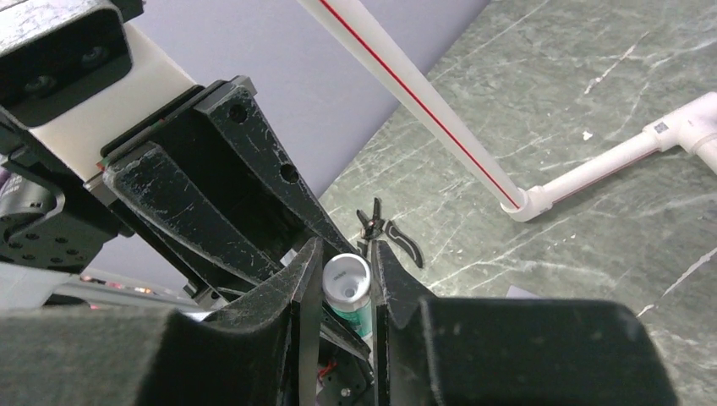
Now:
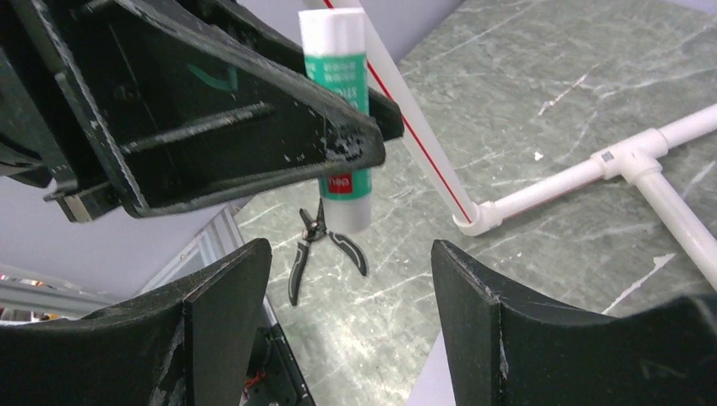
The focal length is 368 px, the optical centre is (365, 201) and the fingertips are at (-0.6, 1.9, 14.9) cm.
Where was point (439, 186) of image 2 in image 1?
[481, 177]
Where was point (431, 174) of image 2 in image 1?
[471, 164]
